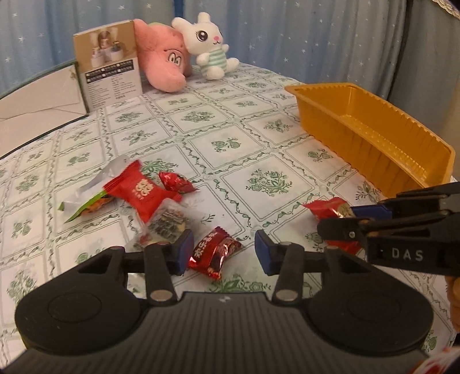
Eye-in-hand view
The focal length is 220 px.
**Question:** Suppose a laser rangefinder on the camera measures both. Which reflection returns later, the pink plush @ 161,60 or the green-edged packet @ 86,201?
A: the pink plush
B: the green-edged packet
**Answer:** A

**Question:** Suppose someone pokes the product box @ 108,69 so it slides right in the picture; does it go away from the centre or toward the centre of the frame?
A: toward the centre
B: away from the centre
**Answer:** A

**Question:** To crop away whatever lies beyond the green-edged packet @ 86,201, on the side opposite the small red candy @ 176,182, which edge of the image would you trim, right or left?
A: right
B: left
**Answer:** B

**Question:** Is this statement true or false: the white bunny plush @ 208,46 is not to the right of the green-edged packet @ 86,201?
A: true
B: false
**Answer:** B

**Question:** If both were identical tools, which would look larger to this wrist camera, the white bunny plush @ 208,46 or the small red candy @ 176,182?
A: the small red candy
B: the white bunny plush
**Answer:** A

